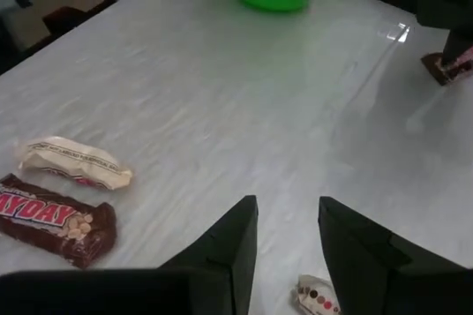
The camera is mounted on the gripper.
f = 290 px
Camera's view: is rightward or leftward the way to push the small cream candy located at <317, 299> so it ends up touching the maroon bar located at <42, 220>?
=> leftward
Turn the picture a full 360 degrees. Is the small cream candy located at <317, 299> now to the right or left of the maroon bar located at <42, 220>?
=> right
